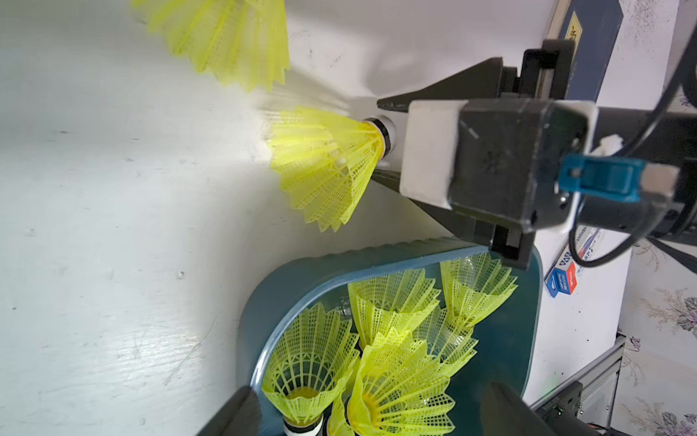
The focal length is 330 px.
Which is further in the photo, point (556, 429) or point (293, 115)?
point (556, 429)

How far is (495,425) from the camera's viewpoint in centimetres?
8.8

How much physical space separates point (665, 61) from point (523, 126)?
2.251 ft

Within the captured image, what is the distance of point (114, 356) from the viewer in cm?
17.5

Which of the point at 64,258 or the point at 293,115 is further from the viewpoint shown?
the point at 293,115

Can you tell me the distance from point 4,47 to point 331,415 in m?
0.226

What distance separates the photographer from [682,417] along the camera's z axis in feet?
1.876

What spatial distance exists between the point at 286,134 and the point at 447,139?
11.8 cm

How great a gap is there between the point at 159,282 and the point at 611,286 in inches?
26.31

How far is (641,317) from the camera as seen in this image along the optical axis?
613mm

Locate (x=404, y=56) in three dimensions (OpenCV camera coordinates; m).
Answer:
(0.040, -0.107, 0.228)

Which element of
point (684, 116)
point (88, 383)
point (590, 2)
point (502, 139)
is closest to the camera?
point (502, 139)

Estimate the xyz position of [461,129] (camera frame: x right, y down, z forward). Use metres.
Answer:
(0.033, -0.024, 0.093)

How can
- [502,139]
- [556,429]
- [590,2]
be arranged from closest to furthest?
[502,139] < [590,2] < [556,429]

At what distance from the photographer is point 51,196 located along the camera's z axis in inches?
5.92

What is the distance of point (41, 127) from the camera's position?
0.474 ft

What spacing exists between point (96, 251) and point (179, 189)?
43 mm

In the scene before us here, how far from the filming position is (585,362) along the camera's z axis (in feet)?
1.762

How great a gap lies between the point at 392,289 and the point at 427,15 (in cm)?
18.3

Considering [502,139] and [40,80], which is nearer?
[502,139]

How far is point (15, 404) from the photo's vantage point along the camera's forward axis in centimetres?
15.9

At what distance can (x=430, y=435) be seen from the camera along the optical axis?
209mm

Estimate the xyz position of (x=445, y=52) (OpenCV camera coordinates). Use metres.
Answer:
(0.075, -0.120, 0.247)
